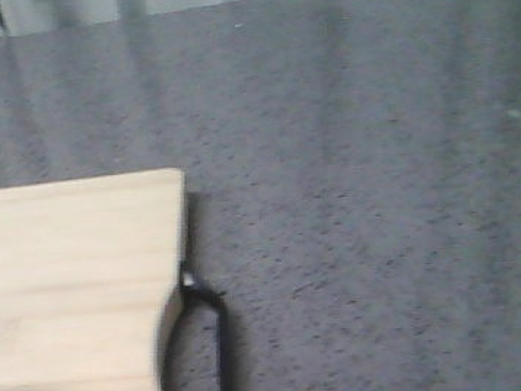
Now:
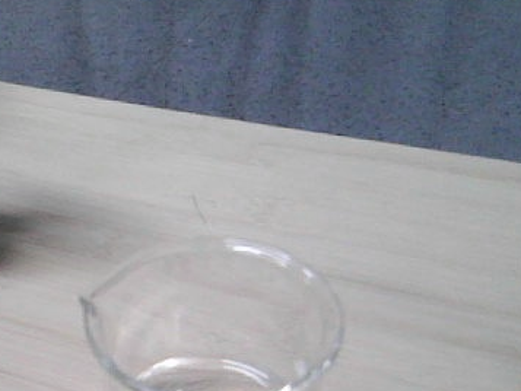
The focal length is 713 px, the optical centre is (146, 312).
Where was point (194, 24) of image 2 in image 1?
out of view
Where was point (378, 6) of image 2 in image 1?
[62, 69]
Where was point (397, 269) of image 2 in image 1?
[70, 271]
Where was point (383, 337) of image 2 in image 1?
[61, 322]
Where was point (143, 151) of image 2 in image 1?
out of view
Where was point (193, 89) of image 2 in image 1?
out of view
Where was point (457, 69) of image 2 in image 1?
[123, 106]
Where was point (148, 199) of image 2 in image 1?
out of view
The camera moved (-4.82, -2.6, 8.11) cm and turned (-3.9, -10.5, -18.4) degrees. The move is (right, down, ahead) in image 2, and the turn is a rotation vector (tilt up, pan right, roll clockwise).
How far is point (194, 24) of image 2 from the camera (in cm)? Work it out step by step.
In image 1: out of view, so can't triangulate
Estimated depth ≈ 47.5 cm
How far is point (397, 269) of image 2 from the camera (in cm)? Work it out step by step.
In image 1: (70, 271)
Lens distortion: small
Corrected for the turn = (70, 271) rotated by (3.9, 10.5, 18.4) degrees = (224, 222)
Parallax in x = 224 - 397 = -173 px
Pixels from centre = 224 - 146 = 78 px
Depth = (focal length · move right - pixels from centre · move ahead) / parallax = (713 · (-4.82) - 78 · 8.11) / (-173) = (-3436.66 - 632.58) / (-173) = -4069.24 / (-173) = 23.5 cm
